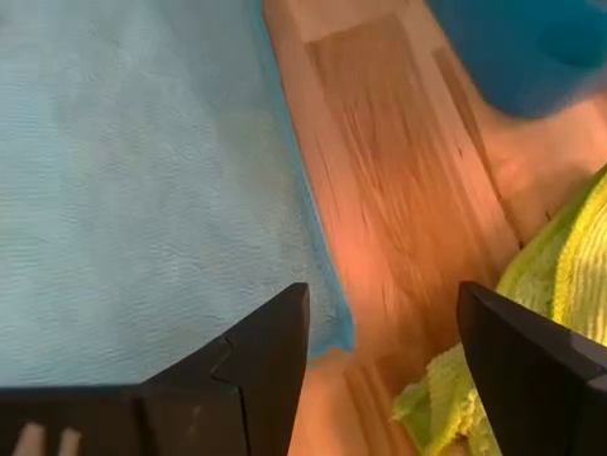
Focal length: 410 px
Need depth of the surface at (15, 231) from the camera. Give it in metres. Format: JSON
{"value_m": 0.161}
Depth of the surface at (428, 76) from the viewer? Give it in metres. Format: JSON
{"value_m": 0.147}
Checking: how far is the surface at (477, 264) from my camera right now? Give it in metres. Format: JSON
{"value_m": 0.132}
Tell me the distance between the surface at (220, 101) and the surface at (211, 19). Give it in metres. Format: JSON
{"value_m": 0.036}
